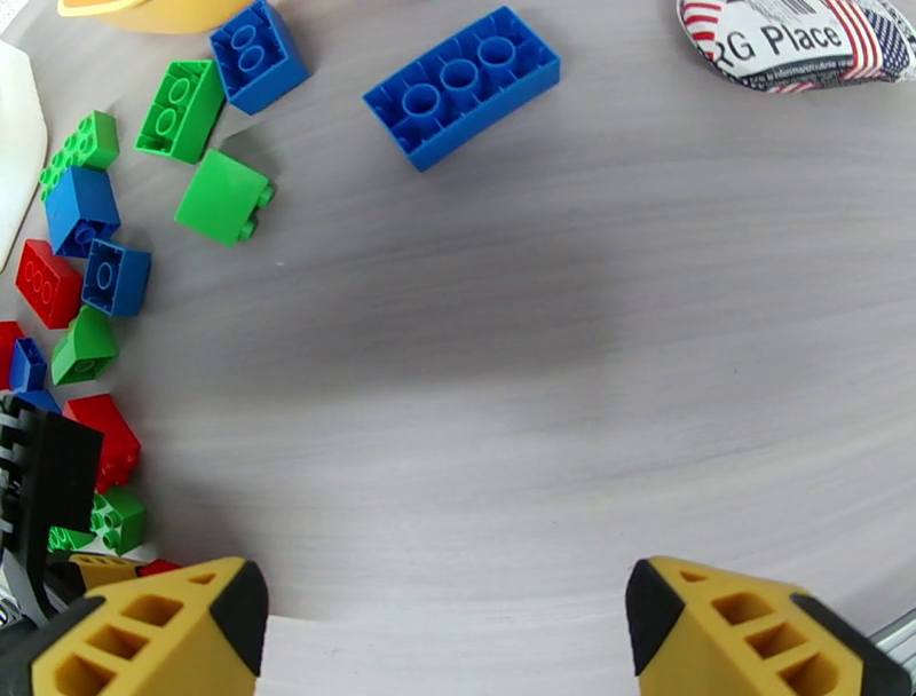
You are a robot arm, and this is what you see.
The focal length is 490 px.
Query: Estimate the straight-line distance from the gripper tips to the square blue brick near (258, 56). I need it in centimetres. Answer in a sentence.
Result: The distance separating the square blue brick near (258, 56) from the fingertips is 20.9 cm.
Query: Estimate the straight-line distance from the gripper tips to the sloped green brick near (224, 196). I need it in centimetres. Answer in a sentence.
Result: The distance separating the sloped green brick near (224, 196) from the fingertips is 16.0 cm.
Query: Estimate the straight-line distance from the gripper tips to the long blue brick near (462, 87). I need it in centimetres. Answer in a sentence.
Result: The distance separating the long blue brick near (462, 87) from the fingertips is 15.7 cm.
